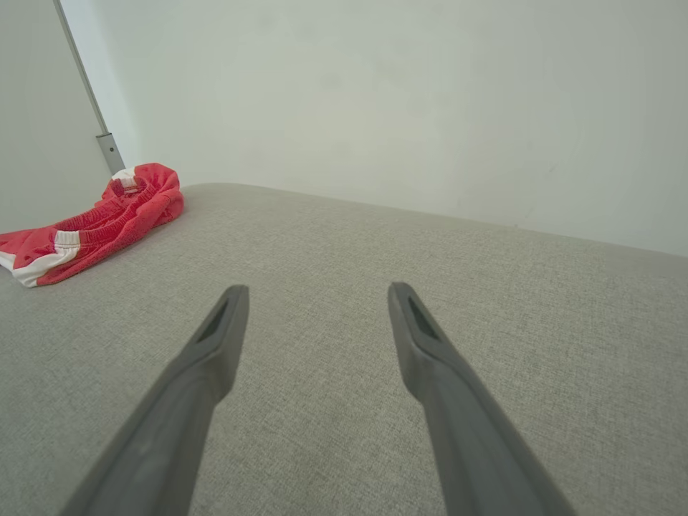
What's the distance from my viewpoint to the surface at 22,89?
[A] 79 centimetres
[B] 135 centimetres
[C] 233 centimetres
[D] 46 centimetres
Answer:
[A]
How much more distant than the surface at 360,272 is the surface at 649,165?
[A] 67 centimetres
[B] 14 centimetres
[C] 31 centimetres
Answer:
[B]
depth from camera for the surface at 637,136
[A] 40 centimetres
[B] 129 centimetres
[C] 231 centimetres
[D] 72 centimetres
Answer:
[A]
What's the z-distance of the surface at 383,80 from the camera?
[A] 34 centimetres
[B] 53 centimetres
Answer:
[B]
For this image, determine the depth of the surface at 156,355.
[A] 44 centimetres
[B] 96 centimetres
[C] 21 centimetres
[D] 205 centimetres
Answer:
[C]
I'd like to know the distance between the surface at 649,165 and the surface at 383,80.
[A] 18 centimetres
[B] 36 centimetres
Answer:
[B]
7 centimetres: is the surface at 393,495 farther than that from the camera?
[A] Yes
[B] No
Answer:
[A]
